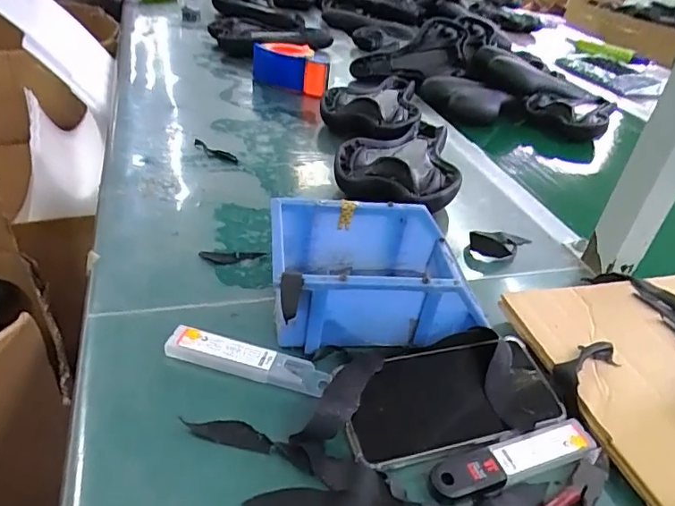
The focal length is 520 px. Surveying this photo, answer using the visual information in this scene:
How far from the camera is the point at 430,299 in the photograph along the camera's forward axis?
0.40 metres

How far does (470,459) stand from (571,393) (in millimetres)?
108

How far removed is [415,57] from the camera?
1059mm

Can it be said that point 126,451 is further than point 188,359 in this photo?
No

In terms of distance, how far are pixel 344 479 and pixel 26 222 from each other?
2.524 ft

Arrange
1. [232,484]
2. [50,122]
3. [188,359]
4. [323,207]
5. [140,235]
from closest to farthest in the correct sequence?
1. [232,484]
2. [188,359]
3. [323,207]
4. [140,235]
5. [50,122]

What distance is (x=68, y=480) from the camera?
0.31m

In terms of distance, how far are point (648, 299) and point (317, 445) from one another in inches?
14.34

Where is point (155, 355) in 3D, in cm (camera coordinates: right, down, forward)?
(-14.0, 7.8, 40.5)

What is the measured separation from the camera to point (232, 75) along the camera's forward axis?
3.174ft

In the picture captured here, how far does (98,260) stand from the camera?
1.588ft

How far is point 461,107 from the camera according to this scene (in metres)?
0.93

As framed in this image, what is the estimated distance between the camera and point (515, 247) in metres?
0.59

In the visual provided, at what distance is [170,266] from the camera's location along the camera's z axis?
1.607ft

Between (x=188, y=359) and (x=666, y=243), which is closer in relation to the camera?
(x=188, y=359)

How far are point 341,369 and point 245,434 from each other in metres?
0.08

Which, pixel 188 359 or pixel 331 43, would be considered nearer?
pixel 188 359

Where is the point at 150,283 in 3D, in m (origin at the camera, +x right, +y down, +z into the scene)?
(-0.163, 0.027, 0.462)

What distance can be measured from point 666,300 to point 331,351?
1.120 ft

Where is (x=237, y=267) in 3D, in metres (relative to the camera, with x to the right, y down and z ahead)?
(-0.095, 0.014, 0.499)

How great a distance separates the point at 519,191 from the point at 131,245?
49.5 cm

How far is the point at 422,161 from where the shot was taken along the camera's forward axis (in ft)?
2.17

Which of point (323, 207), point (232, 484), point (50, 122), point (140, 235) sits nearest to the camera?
point (232, 484)
